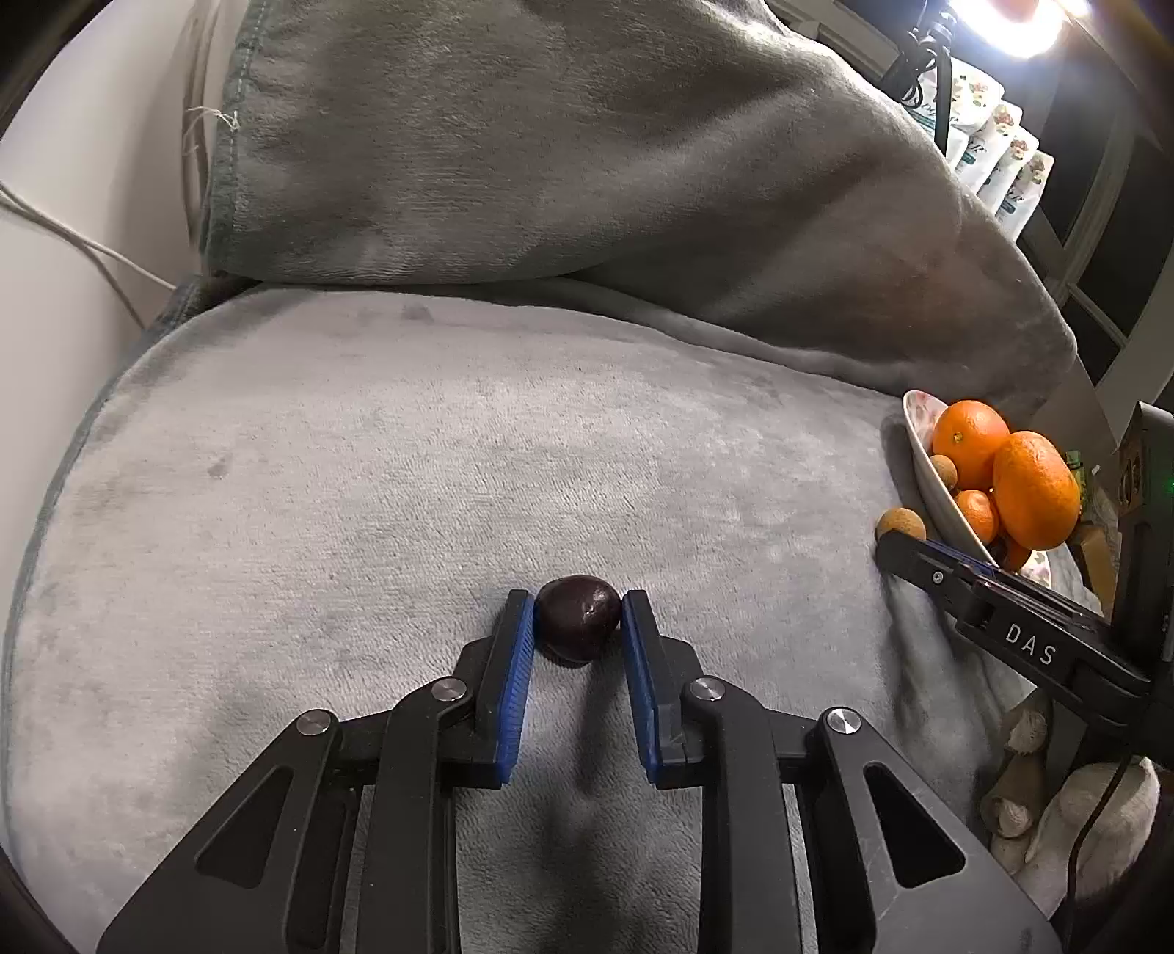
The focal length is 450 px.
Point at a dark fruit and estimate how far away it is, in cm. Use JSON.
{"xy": [577, 610], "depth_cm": 11.3}
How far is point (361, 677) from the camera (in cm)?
9.8
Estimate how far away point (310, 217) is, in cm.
15.3
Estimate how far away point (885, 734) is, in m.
0.12
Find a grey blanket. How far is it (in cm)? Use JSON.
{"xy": [687, 157], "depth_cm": 16.3}
